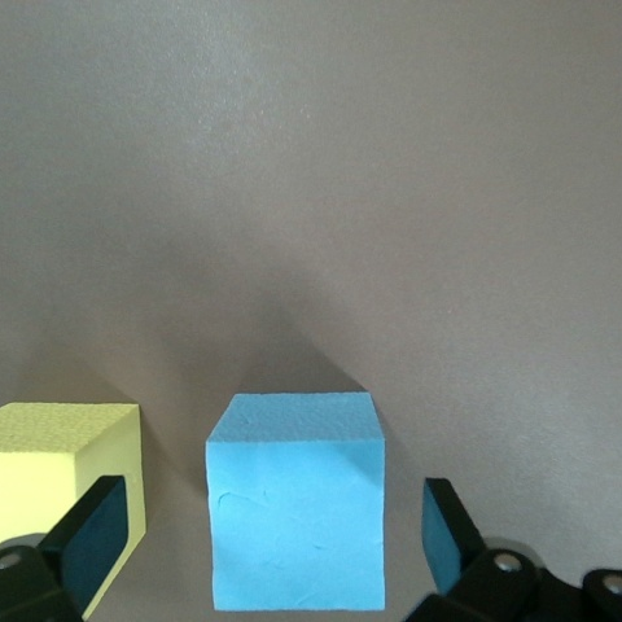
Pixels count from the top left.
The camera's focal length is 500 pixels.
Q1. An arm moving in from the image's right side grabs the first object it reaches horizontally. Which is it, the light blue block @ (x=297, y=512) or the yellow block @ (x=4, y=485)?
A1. the light blue block

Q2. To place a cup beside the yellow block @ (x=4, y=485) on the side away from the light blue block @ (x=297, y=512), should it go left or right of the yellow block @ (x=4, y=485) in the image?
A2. left

